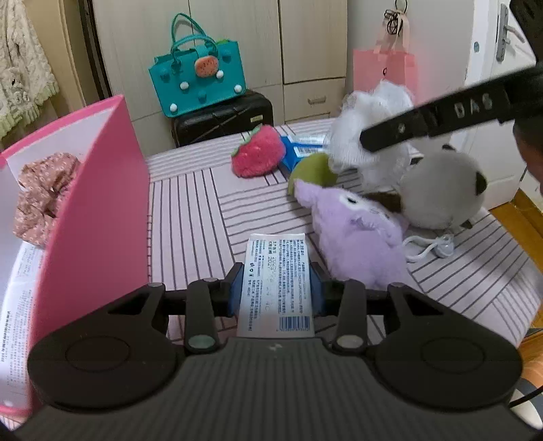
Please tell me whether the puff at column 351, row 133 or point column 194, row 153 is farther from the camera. point column 194, row 153
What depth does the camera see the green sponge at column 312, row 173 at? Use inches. about 9.2 inches
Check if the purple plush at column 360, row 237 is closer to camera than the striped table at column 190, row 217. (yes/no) yes
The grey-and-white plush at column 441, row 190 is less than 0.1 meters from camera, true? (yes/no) no
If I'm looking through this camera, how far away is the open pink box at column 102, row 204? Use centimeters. about 13.0 centimeters
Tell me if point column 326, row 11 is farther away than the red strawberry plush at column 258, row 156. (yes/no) yes
